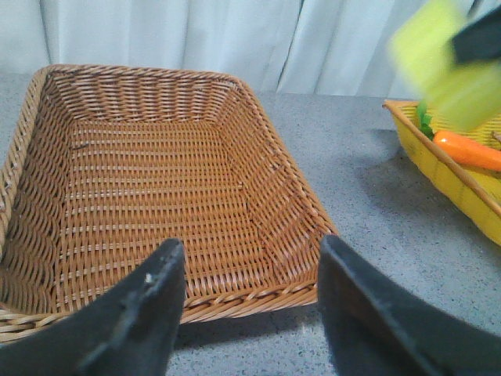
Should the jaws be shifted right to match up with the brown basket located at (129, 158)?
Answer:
nope
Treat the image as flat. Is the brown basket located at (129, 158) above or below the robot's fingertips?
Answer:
above
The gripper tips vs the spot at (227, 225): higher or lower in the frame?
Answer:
lower
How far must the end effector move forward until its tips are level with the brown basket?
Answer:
11.5 in
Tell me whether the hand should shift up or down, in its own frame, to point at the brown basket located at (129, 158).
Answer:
down
